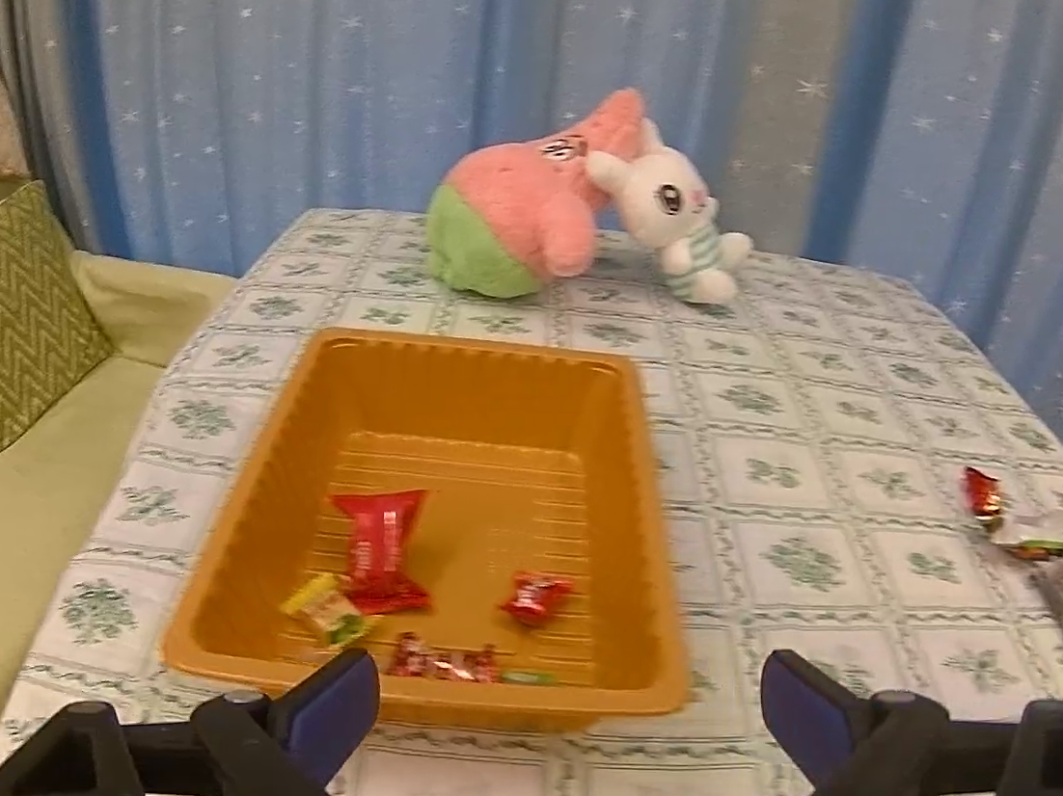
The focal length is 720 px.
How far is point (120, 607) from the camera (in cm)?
33.1
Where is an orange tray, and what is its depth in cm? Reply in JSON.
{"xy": [530, 447], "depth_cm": 48.4}
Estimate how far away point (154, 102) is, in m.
0.979
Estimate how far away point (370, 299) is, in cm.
62.2
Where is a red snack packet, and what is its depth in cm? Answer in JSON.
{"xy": [379, 587], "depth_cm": 35.3}
